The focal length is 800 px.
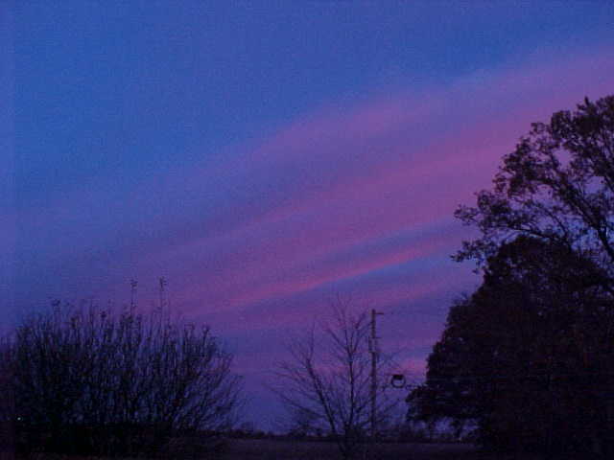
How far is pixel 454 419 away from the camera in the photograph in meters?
39.8

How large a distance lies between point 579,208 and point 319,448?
514 inches

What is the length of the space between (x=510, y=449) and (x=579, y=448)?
350 centimetres

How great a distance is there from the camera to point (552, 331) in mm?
29125

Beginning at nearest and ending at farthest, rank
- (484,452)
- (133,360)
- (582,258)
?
(133,360) < (582,258) < (484,452)

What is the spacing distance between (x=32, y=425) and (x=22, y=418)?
30 centimetres

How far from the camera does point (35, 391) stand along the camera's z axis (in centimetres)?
1795

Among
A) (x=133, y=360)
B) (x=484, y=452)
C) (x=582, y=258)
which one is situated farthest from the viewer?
(x=484, y=452)

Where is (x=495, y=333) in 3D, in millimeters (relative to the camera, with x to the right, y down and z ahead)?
(7396, 4046, 31266)

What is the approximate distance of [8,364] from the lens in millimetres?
17375

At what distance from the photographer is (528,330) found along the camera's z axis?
98.7 feet

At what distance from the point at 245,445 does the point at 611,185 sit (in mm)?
15199

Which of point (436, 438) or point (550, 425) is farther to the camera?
point (436, 438)

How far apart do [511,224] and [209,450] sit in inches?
618

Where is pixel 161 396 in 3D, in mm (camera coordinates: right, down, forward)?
(-3237, 3707, 17750)

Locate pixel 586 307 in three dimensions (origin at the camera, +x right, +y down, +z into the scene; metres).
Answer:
(9.91, 2.74, 28.25)

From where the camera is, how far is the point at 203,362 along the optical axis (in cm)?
1778

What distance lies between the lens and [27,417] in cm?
1769

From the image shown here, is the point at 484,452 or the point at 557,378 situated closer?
the point at 557,378

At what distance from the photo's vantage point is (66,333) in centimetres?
1783

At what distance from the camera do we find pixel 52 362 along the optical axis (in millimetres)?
17734

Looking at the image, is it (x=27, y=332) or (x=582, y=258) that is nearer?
(x=27, y=332)

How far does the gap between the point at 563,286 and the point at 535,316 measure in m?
1.73
